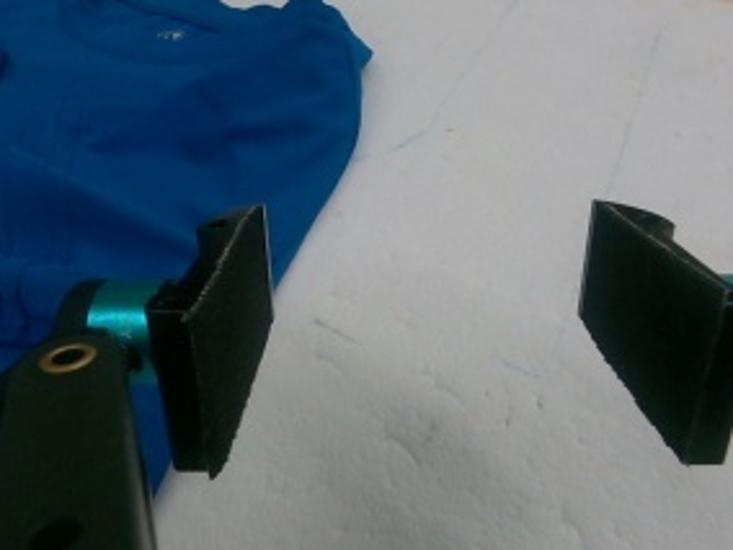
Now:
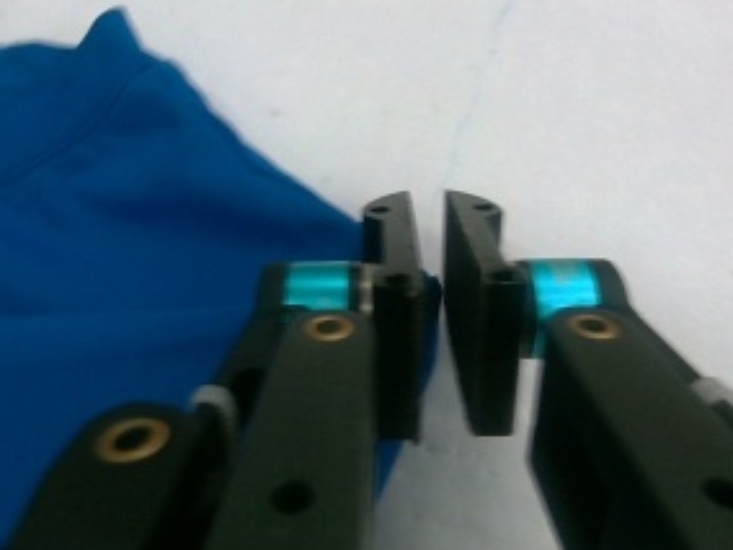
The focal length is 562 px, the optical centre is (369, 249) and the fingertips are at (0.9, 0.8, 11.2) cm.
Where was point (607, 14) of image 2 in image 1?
[568, 15]
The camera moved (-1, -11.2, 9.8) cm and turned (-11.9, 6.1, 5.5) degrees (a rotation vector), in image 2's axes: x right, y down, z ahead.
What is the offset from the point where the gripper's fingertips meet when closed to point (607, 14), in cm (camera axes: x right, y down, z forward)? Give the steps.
Match in image 1: (568, 15)
Lens distortion: small
Without the rotation = (568, 15) rotated by (11.9, -6.1, -5.5) degrees = (491, -144)
Parallax in y = -144 − 14 = -158 px
Pixels from centre = -144 − 249 = -393 px
Depth = (focal length × move down − pixels from centre × move ahead) ÷ parallax = (562 × (-11.2) − (-393) × 9.8) ÷ (-158) = (-6294.4 − (-3851.4)) ÷ (-158) = -2443 ÷ (-158) = 15.5 cm
Right of the camera = (x − centre x) × depth ÷ focal length = (607 − 369) × 15.5 ÷ 562 = 6.6 cm
Down from the camera = (y − centre y) × depth ÷ focal length = (14 − 249) × 15.5 ÷ 562 = -6.5 cm
Offset = (right, down, depth) − fingertips = (6.6, -6.5, 15.5) − (0.9, 0.8, 11.2) = (5.7, -7.3, 4.3) cm
Is that point where the fingertips would close? no
